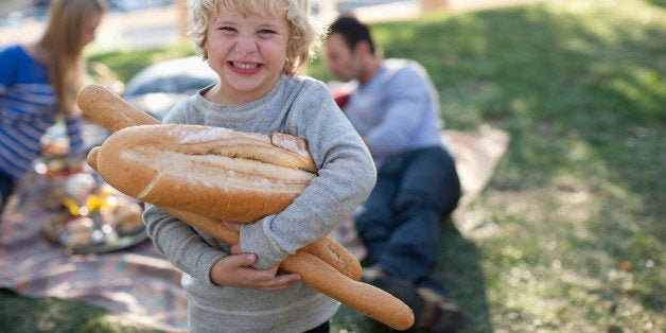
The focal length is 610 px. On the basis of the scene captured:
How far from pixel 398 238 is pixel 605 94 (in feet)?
12.3

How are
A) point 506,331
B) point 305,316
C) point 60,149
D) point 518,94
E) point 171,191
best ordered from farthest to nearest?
point 518,94
point 60,149
point 506,331
point 305,316
point 171,191

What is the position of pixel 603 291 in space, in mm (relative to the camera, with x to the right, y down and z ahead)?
(1527, 702, 3414)

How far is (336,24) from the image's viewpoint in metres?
4.51

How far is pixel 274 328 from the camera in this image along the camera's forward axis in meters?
2.10

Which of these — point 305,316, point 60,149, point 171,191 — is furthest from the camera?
point 60,149

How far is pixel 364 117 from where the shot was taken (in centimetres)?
453

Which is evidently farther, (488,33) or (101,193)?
(488,33)

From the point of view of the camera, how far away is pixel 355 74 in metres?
4.50

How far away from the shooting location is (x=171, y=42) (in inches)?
379

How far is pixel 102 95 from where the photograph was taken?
192 centimetres

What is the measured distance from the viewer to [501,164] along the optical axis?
5.14 metres

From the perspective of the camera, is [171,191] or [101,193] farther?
[101,193]

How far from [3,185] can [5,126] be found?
422mm

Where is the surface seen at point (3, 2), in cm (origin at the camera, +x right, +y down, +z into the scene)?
(-1138, -566, 2094)

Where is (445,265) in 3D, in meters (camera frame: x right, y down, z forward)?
(0.72, 0.63, 3.85)

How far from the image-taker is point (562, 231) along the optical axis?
4086 mm

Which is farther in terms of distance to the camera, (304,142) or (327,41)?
(327,41)

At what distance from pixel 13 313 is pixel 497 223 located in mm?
3125

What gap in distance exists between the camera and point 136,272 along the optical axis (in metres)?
3.84

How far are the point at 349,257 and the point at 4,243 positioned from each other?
3175 millimetres

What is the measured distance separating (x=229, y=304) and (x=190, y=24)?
951 millimetres

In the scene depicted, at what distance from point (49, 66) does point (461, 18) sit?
6.01 metres
